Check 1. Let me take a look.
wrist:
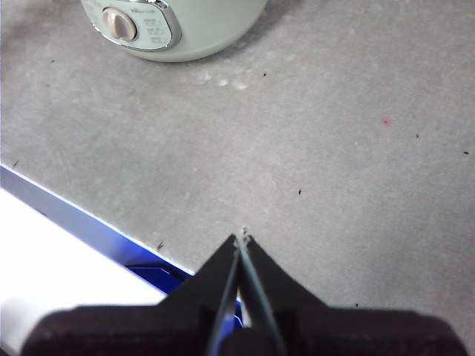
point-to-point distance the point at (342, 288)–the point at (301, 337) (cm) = 29.5
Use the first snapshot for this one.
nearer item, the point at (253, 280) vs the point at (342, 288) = point at (253, 280)
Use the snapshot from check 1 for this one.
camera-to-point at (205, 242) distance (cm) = 35.4
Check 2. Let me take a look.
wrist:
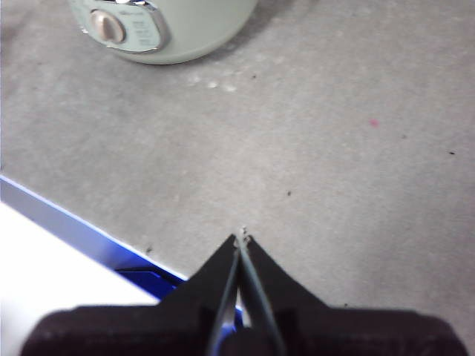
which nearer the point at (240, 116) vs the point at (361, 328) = point at (361, 328)
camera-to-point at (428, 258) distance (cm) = 33.0
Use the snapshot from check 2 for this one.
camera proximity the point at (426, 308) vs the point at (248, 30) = point at (426, 308)
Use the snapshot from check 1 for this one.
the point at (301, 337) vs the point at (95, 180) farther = point at (95, 180)
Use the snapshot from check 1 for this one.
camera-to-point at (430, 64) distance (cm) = 41.0
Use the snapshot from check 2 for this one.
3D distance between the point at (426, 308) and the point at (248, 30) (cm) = 39.2
